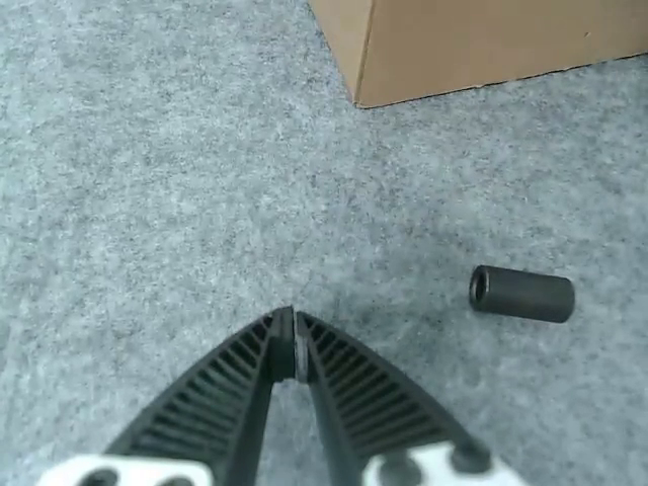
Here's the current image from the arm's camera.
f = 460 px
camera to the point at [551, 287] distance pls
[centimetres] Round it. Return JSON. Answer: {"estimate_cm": 17}
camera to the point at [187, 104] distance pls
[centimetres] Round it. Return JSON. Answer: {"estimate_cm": 22}
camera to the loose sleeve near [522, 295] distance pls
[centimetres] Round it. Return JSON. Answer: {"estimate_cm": 17}
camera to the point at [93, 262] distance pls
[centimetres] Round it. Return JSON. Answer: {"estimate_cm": 18}
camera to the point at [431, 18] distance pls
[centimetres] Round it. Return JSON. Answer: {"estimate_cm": 19}
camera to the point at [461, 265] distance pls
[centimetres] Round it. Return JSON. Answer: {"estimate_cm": 19}
